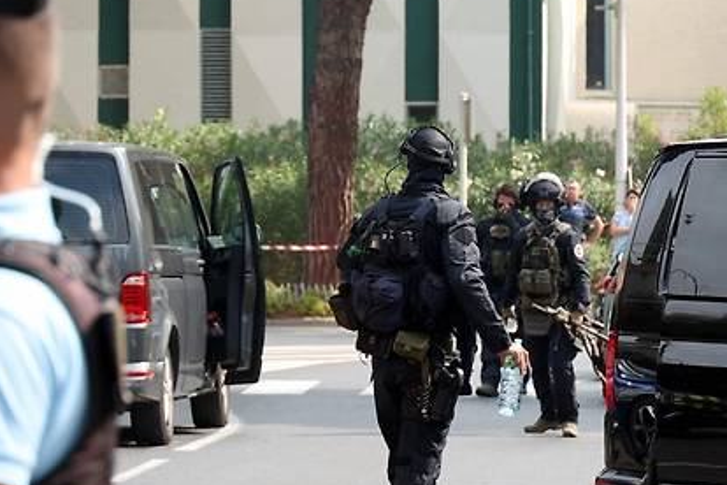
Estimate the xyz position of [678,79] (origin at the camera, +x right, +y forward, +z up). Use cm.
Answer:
(680, 5465, 350)

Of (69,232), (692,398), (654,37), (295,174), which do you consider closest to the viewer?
(692,398)

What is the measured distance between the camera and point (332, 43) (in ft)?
111

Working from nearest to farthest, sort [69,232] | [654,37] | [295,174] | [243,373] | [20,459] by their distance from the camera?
[20,459]
[69,232]
[243,373]
[295,174]
[654,37]

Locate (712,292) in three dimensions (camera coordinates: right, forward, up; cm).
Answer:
(122, 887, -18)

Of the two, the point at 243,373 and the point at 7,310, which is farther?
the point at 243,373

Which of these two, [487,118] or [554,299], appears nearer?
[554,299]

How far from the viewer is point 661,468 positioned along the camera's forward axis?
8803 millimetres

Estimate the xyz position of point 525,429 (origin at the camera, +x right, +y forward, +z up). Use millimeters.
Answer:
(1120, 17496, -1290)

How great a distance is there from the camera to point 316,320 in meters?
32.9

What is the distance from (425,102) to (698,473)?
33866 mm

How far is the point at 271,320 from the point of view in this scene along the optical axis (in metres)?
32.9

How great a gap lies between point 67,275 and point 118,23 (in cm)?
3933

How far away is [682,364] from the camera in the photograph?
885 centimetres

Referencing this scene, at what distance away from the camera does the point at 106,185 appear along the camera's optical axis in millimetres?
15335

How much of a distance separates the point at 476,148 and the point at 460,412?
19.6 m

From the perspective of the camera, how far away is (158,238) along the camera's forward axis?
15.8 meters

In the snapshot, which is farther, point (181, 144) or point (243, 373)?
point (181, 144)

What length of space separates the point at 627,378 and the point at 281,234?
2715 centimetres

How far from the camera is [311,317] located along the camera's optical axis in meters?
33.3

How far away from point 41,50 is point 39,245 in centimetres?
25

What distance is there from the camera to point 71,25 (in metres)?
41.9

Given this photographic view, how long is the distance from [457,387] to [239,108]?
32.5 m
